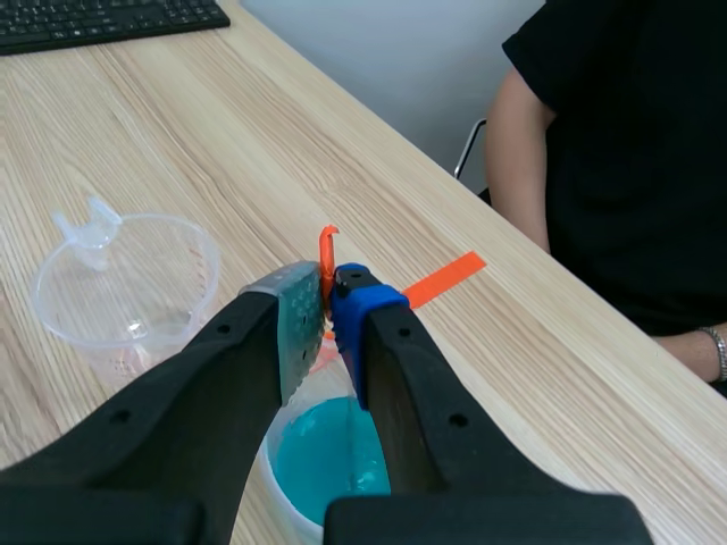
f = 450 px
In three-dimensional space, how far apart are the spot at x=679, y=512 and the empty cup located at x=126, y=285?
40.2cm
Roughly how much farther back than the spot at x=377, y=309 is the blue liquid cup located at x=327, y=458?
15.2cm
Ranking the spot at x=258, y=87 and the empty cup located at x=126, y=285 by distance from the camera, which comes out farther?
the spot at x=258, y=87
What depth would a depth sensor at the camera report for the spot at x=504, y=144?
60.3cm
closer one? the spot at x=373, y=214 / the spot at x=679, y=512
the spot at x=679, y=512
